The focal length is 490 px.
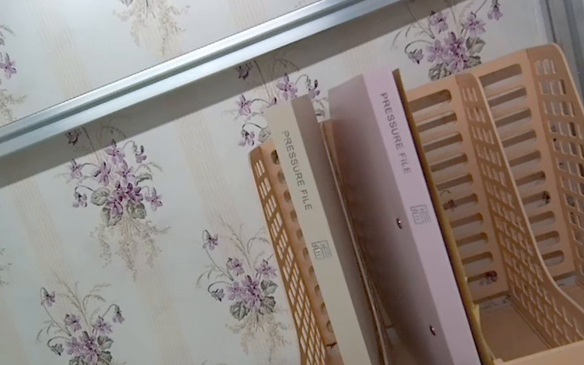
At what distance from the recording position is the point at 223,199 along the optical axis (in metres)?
0.616

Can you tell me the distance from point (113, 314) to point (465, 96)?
506 millimetres

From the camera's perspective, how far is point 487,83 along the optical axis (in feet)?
1.839

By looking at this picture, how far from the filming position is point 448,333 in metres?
0.352

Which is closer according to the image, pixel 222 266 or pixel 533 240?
pixel 533 240

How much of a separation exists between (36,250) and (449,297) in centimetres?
53.3

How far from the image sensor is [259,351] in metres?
0.635

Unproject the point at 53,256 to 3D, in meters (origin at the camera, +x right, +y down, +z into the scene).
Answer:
(-0.312, 0.092, 0.636)

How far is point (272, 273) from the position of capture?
624 mm

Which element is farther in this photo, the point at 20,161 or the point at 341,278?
the point at 20,161

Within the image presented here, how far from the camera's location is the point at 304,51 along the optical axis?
1.917ft

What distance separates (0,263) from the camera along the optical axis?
2.097ft

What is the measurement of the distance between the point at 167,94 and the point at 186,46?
0.199ft

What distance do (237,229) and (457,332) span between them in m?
0.335

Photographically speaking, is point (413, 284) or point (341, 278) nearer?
point (341, 278)

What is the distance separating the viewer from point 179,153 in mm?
612

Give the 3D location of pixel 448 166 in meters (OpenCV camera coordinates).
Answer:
(0.181, -0.016, 0.566)

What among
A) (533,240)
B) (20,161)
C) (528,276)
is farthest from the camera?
(20,161)

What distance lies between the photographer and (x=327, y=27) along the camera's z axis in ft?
1.750

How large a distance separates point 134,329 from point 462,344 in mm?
451

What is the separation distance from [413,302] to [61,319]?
480 millimetres

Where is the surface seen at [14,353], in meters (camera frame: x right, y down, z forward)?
(-0.375, 0.218, 0.653)

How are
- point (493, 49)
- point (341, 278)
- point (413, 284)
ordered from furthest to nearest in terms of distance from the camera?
1. point (493, 49)
2. point (413, 284)
3. point (341, 278)
